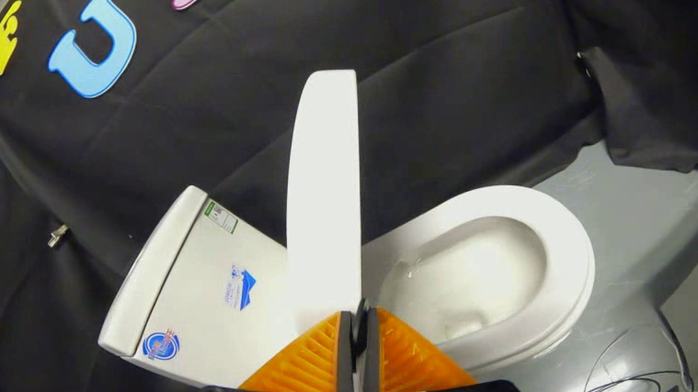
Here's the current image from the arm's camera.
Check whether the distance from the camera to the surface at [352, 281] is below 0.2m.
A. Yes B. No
A. Yes
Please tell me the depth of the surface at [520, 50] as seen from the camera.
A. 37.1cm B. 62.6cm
B. 62.6cm
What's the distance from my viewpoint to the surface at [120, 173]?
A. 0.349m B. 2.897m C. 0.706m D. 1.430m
C. 0.706m
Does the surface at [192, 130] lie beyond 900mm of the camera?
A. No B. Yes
A. No
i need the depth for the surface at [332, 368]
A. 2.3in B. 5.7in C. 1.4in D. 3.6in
D. 3.6in
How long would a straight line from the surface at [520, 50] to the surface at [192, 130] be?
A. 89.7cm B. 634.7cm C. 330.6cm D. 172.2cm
A. 89.7cm
